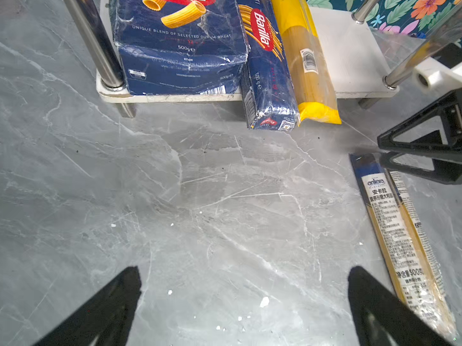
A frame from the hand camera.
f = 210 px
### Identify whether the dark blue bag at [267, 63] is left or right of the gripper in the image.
Right.

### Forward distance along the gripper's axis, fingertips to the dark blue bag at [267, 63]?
241 mm.

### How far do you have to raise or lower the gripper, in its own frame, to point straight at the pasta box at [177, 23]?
Up: 107 mm.

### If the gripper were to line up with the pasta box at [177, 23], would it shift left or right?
Left.

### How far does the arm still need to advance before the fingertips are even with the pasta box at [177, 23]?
228 mm.

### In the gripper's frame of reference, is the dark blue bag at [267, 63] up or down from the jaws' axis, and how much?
Up: 66 mm.

